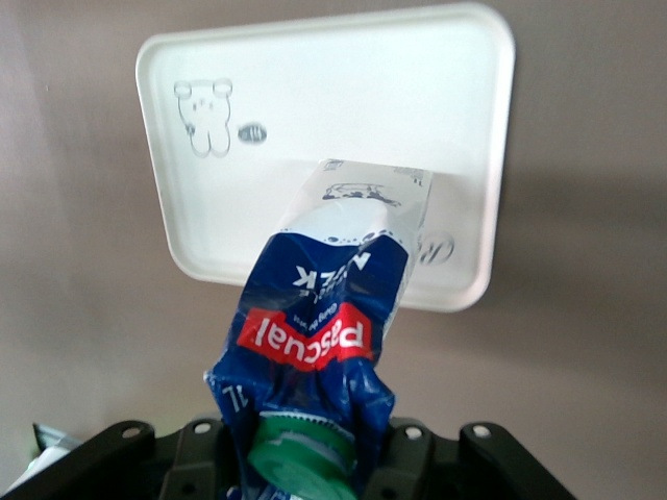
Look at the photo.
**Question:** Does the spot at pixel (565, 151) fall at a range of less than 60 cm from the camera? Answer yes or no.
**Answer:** yes

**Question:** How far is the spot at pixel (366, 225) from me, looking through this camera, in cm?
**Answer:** Approximately 16.0 cm.

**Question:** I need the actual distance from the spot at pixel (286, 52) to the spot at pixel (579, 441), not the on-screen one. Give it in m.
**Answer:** Roughly 0.410 m.

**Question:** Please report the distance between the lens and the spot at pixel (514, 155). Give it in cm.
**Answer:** It's roughly 28.7 cm from the lens.

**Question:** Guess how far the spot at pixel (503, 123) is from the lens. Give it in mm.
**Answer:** Its depth is about 280 mm.

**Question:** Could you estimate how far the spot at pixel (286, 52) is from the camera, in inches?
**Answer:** 12.3 in from the camera.

